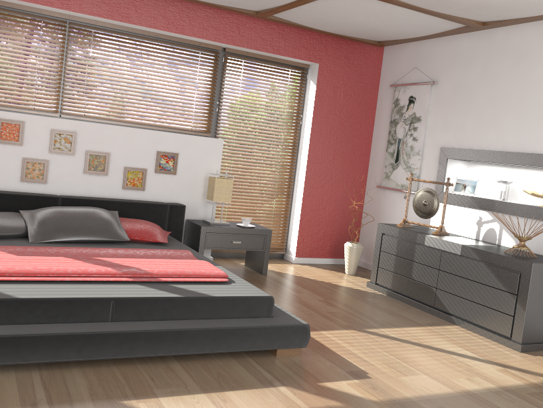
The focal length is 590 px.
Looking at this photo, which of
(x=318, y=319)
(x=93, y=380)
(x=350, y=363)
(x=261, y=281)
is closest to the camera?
(x=93, y=380)

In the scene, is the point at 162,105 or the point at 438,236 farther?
the point at 162,105

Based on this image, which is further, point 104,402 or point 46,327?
point 46,327

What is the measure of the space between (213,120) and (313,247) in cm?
172

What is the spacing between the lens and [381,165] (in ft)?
20.8

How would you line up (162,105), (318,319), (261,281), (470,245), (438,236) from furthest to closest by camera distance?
(162,105) > (261,281) > (438,236) > (470,245) > (318,319)

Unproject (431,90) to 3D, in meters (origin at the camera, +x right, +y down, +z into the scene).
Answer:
(1.56, -1.11, 5.72)

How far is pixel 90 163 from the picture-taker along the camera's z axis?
16.7ft

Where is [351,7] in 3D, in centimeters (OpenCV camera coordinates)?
(64, -157, 467)

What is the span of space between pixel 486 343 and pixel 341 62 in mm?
3333

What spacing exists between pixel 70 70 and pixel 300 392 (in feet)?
12.1

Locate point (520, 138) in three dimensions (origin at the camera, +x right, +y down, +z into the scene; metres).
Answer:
(2.02, -0.53, 4.76)

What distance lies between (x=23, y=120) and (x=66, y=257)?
5.77 feet

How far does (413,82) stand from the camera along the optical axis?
5955 millimetres

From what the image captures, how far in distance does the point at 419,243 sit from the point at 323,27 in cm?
219

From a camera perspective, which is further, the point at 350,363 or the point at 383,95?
the point at 383,95

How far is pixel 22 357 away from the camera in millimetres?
2672

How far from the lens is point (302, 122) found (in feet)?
20.7

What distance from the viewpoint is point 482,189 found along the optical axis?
5393 millimetres

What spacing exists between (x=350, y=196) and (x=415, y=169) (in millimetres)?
898

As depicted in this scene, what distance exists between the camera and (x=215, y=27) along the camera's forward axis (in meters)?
5.53

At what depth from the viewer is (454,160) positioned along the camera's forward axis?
18.0 ft

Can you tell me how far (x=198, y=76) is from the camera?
5684 millimetres
